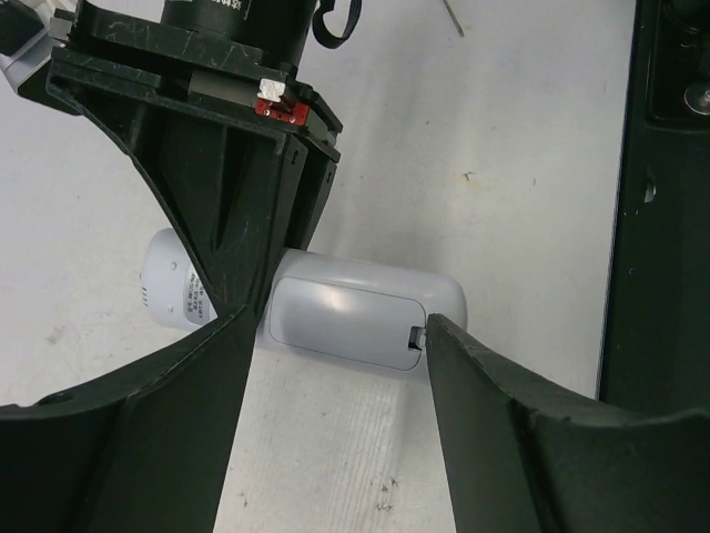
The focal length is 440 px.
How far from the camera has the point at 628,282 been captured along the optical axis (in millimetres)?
291

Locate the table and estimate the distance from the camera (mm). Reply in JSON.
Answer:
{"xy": [510, 178], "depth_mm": 333}

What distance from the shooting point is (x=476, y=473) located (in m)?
0.090

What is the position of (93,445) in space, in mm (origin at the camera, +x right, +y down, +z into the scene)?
(-37, 25, 62)

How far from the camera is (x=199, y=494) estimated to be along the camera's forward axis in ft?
0.336

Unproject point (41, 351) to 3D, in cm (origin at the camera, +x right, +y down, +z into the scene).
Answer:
(-28.2, 7.2, 39.1)

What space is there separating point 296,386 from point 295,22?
240 mm

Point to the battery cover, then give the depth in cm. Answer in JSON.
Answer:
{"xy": [338, 322], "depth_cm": 16.5}

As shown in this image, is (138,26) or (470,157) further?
(470,157)

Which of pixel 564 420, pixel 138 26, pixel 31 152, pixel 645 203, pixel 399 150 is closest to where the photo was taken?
pixel 564 420

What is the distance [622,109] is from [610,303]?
0.153m

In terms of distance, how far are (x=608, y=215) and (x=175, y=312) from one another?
0.290 m

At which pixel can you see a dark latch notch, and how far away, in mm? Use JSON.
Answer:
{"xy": [417, 337], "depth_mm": 159}

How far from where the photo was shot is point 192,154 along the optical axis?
16.4cm

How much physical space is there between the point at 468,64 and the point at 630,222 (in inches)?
7.31

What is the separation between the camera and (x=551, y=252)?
0.309 m

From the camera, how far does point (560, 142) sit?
0.332 meters

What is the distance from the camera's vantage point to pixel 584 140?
0.328 m

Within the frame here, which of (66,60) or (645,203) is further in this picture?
(645,203)

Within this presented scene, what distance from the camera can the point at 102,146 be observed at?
45.1 cm

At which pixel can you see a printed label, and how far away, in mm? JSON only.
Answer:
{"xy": [188, 298], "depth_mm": 182}
